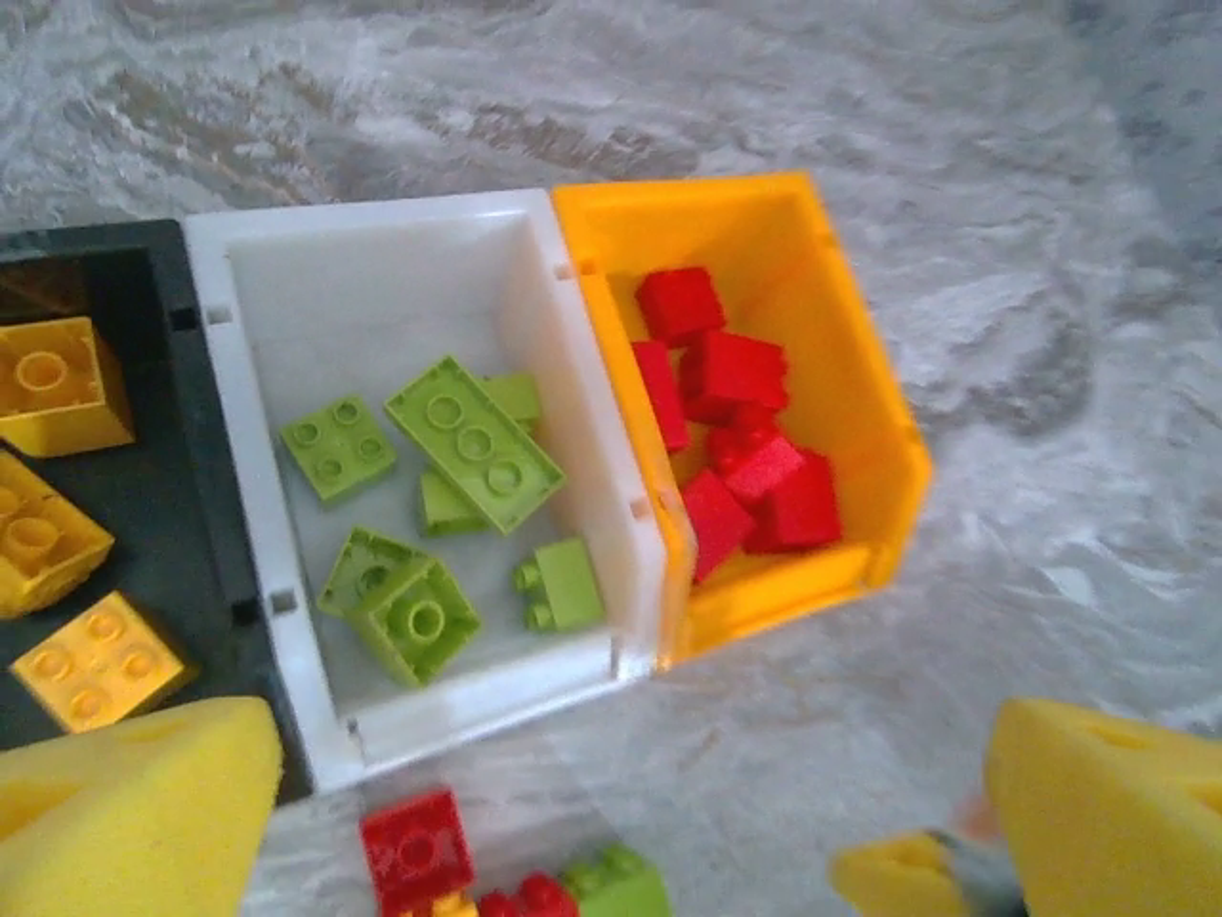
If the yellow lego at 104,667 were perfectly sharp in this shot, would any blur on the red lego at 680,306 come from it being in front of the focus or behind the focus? behind the focus
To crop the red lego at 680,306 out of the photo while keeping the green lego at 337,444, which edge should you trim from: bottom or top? top
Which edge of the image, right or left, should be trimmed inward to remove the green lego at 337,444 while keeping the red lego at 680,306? left
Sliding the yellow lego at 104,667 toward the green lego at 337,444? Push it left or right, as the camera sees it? right
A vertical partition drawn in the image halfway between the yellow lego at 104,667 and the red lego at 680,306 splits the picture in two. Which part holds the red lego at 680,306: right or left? right
